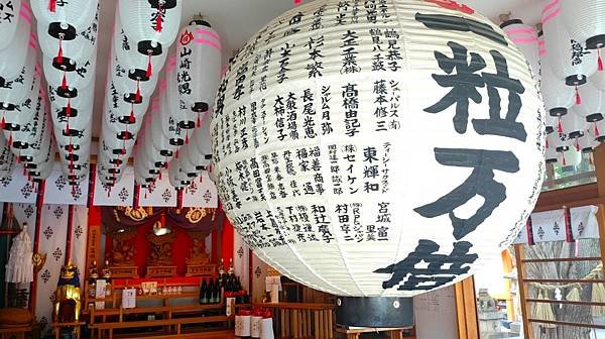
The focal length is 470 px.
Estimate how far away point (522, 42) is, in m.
2.039
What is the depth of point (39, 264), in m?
5.664
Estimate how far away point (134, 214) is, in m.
6.496
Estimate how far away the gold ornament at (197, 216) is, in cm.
692.2
